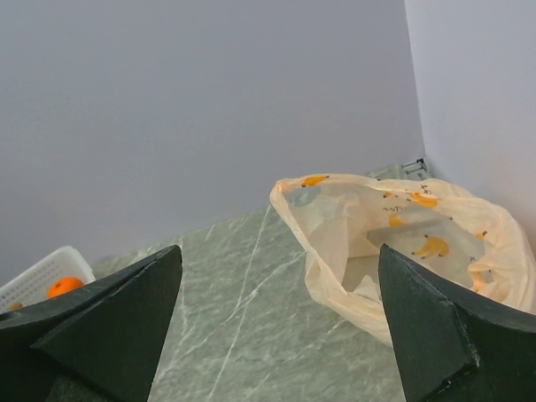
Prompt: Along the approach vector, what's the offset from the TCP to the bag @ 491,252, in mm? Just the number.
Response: 141

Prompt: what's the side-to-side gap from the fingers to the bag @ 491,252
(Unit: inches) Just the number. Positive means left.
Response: -9.3

